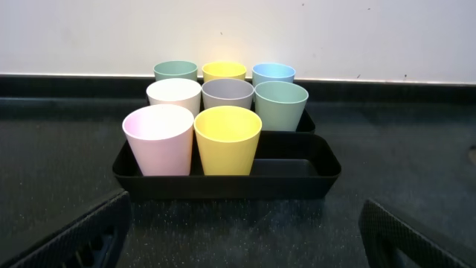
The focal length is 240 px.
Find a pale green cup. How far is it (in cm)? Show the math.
Location: (273, 105)
Edge pixels: (256, 106), (304, 106)
Apparent size = 304 - 256 = 48 px
Real size ≈ 6.3 cm
Distance from the camera = focal length × real size / apparent size = 240 × 6.3 / 48 = 31.5 cm
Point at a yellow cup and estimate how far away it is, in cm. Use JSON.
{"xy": [227, 125], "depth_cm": 29.8}
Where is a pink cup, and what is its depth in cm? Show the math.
Location: (158, 126)
Edge pixels: (158, 105), (158, 175)
Apparent size = 175 - 105 = 70 px
Real size ≈ 8.2 cm
Distance from the camera = focal length × real size / apparent size = 240 × 8.2 / 70 = 28.1 cm
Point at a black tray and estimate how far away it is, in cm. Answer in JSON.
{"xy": [296, 166], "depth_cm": 33.6}
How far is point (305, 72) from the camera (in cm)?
48.0
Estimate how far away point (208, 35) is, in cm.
43.5
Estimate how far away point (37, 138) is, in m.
0.370
